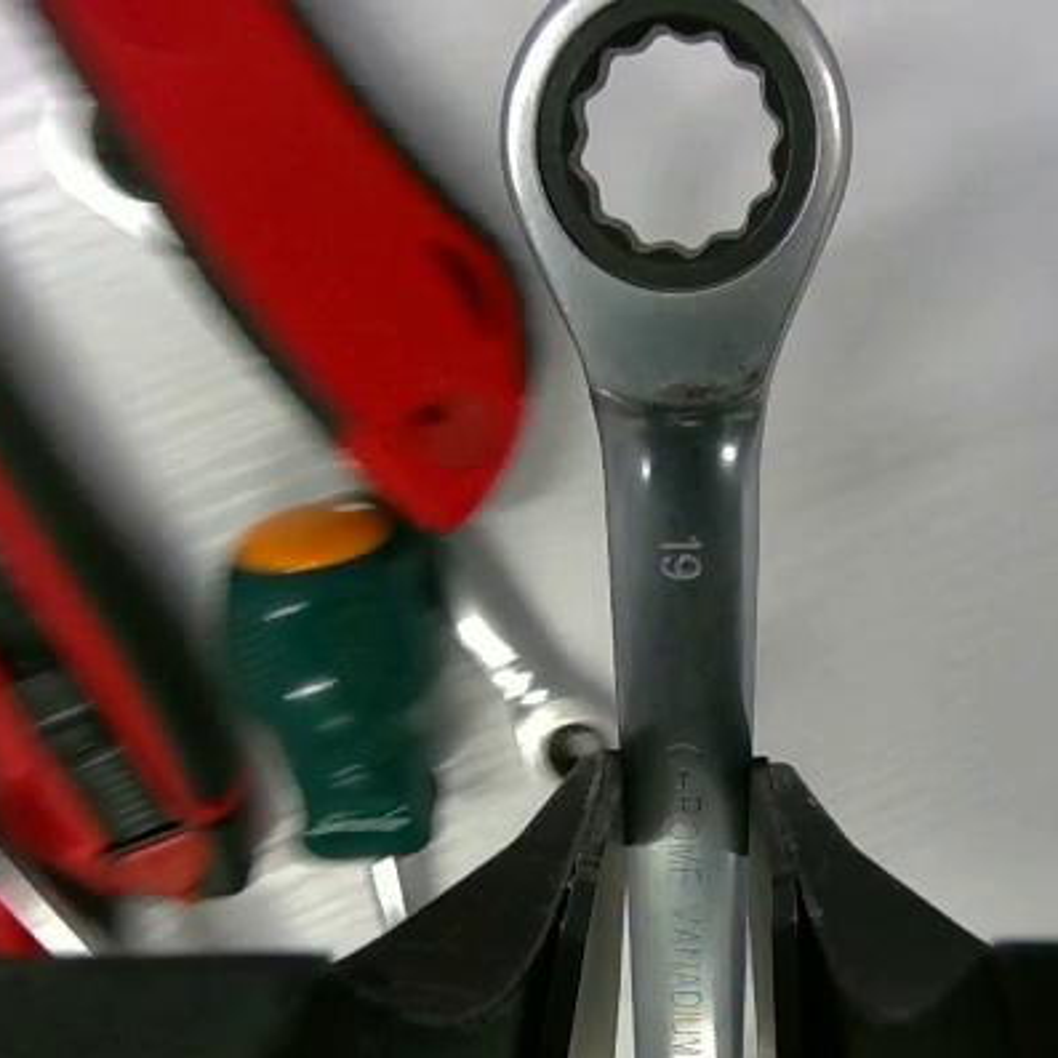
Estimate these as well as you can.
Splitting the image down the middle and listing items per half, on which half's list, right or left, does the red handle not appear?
Right.
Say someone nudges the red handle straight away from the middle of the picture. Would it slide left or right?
Left.
